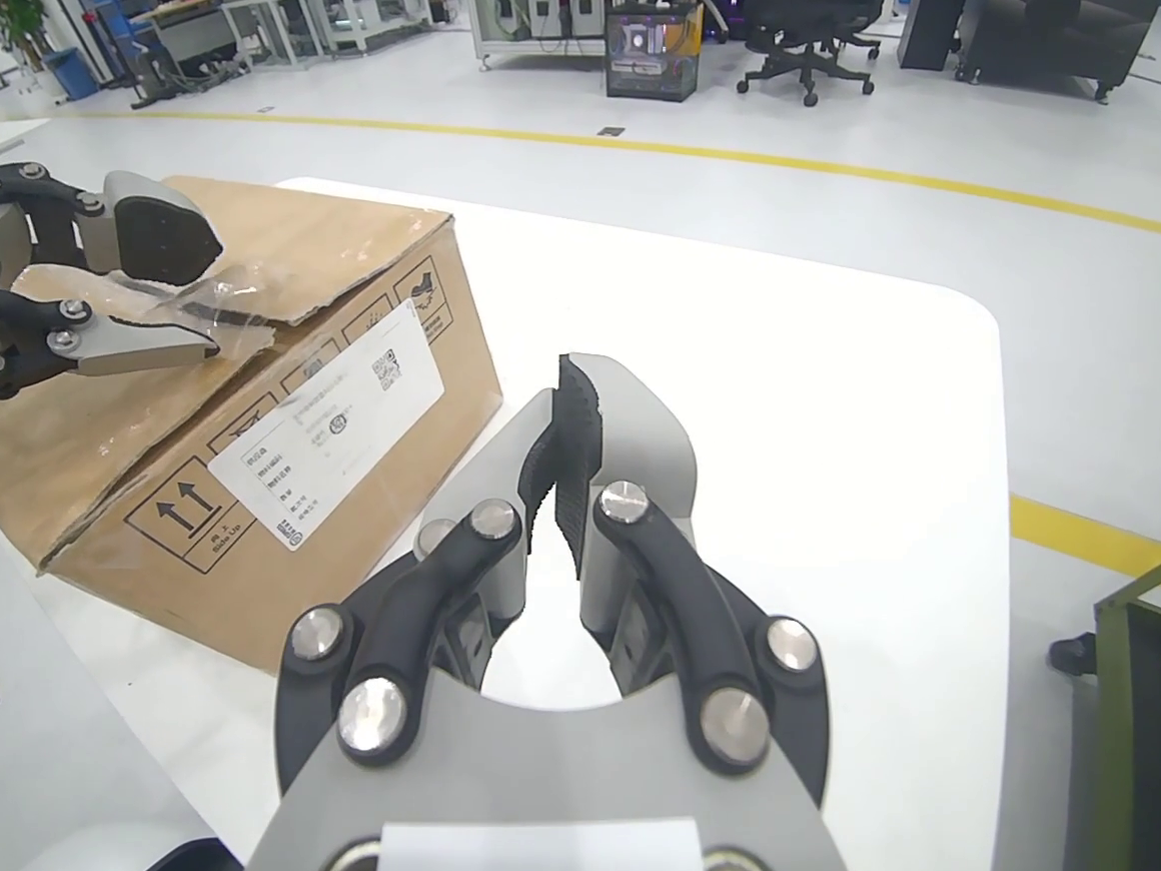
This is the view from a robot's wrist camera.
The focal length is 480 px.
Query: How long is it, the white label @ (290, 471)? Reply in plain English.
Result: The longest side of the white label @ (290, 471) is approximately 12.5 cm.
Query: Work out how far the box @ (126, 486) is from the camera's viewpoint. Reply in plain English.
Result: The box @ (126, 486) appears at a camera distance of 17.3 cm.
